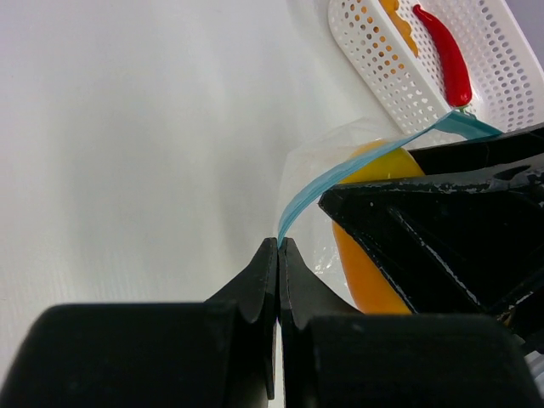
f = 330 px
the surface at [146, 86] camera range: 29cm
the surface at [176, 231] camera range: 28cm
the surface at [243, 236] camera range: 31cm
